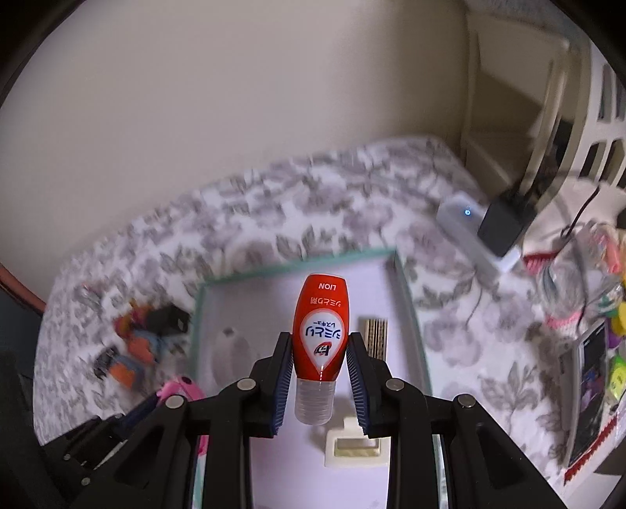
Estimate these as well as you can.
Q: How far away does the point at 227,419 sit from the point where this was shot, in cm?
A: 6.1cm
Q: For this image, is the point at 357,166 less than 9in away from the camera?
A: no
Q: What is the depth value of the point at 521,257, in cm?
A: 23.1cm
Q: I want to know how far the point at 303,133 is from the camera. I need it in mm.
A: 382mm
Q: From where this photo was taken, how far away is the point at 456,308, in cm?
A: 22.4cm
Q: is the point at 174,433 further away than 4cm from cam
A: yes
